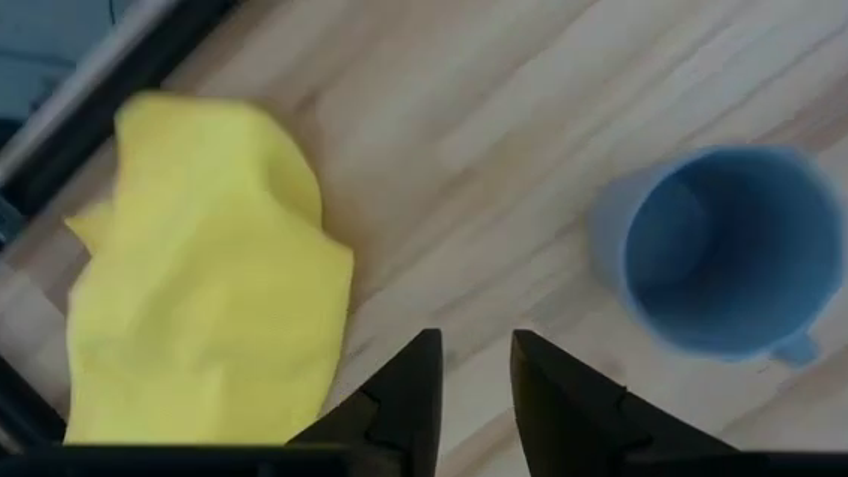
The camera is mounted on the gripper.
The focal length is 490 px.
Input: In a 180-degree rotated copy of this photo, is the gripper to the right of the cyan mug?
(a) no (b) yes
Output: (b) yes
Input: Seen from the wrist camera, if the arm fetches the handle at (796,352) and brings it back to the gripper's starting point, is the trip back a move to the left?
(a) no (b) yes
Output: (b) yes
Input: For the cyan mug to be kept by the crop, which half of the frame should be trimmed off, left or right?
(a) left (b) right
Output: (a) left
